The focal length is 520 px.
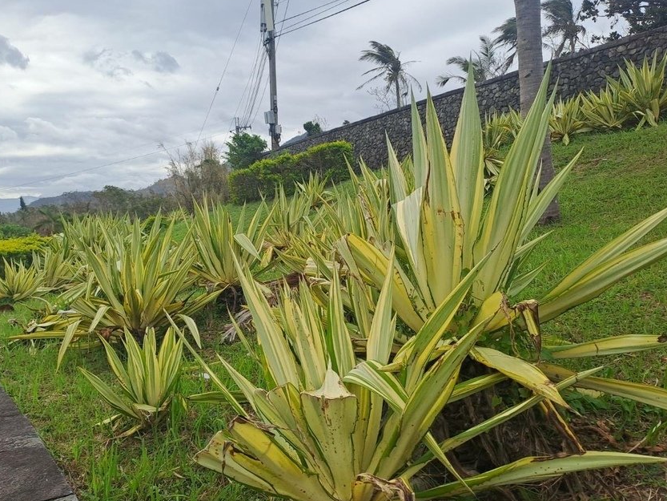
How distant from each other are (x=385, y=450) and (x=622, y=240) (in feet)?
3.59

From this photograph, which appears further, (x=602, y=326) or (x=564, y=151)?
(x=564, y=151)

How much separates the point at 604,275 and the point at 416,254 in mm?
637

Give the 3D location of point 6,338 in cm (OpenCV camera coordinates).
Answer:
(-267, 72, 426)

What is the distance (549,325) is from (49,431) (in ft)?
8.58

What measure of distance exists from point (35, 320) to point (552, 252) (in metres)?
4.15

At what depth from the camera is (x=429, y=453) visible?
4.55 feet

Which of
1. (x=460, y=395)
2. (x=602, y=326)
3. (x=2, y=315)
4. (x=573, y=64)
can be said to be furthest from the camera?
(x=573, y=64)

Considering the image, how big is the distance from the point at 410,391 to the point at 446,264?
0.47m

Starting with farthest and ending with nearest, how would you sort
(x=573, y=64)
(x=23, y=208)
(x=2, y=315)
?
(x=23, y=208)
(x=573, y=64)
(x=2, y=315)

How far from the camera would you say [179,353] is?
2383 millimetres

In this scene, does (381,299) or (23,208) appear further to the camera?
(23,208)

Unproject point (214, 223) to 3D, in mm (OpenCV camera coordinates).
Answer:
(-917, -213, 4008)

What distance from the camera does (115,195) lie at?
26.7 m

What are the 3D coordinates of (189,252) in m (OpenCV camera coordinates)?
(-1.11, 0.02, 4.01)

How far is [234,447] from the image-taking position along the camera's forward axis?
129 centimetres

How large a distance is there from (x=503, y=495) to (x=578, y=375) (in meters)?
0.45

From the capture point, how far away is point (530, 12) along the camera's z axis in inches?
213

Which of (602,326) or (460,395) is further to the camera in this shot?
(602,326)

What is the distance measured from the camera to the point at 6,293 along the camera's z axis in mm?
6617

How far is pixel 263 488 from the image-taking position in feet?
4.64

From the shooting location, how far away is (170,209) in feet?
62.3

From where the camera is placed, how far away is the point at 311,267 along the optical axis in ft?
9.60
